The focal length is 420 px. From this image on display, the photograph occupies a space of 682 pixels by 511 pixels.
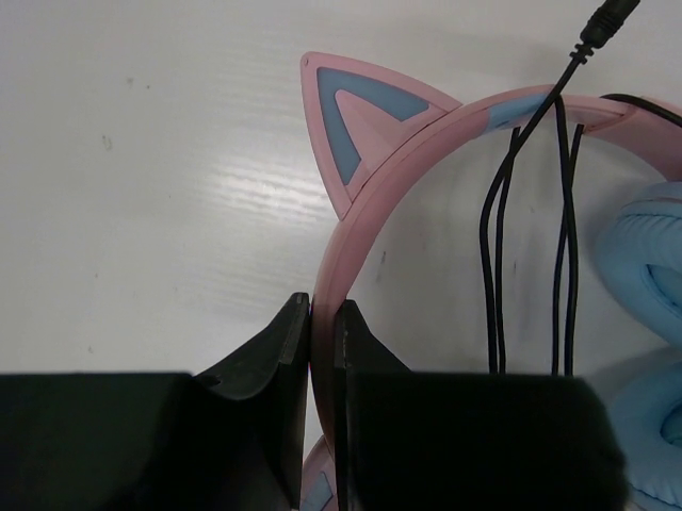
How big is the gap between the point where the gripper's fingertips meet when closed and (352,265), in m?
0.026

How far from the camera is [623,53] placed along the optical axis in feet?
0.598

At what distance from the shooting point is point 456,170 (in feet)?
0.650

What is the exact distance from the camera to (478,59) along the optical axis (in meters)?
0.189

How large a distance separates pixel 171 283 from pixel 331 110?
0.462 ft

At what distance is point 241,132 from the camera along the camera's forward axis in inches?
8.11

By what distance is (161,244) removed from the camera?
220mm

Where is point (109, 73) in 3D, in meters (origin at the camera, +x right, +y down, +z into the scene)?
(-0.116, -0.093, 0.208)

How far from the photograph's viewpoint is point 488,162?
19.6 cm

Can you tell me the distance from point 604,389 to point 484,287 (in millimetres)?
80

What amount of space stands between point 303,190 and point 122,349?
13.7 cm

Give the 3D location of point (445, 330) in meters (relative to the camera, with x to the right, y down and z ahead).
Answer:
(0.053, 0.036, 0.211)

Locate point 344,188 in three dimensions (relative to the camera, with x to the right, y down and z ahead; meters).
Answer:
(0.001, -0.022, 0.130)

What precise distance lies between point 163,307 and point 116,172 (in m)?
0.074

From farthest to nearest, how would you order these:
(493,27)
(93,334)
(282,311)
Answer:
(93,334) > (493,27) > (282,311)

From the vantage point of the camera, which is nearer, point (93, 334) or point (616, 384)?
point (616, 384)

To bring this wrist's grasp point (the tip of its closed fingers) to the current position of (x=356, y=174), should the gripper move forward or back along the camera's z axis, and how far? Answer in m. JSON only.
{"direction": "back", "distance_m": 0.019}

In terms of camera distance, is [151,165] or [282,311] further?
[151,165]

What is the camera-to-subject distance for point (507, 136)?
0.193 m

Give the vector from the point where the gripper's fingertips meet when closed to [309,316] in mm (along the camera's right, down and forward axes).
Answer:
(-4, 1, -18)

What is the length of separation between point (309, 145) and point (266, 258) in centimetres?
6.0

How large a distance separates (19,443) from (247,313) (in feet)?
0.630

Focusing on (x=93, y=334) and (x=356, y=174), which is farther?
(x=93, y=334)

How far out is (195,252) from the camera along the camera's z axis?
8.61 inches

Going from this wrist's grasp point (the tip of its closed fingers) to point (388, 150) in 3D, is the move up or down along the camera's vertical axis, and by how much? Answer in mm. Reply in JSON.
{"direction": "up", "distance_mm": 51}

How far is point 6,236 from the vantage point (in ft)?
0.751

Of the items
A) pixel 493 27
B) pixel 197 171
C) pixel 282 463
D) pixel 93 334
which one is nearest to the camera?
pixel 282 463
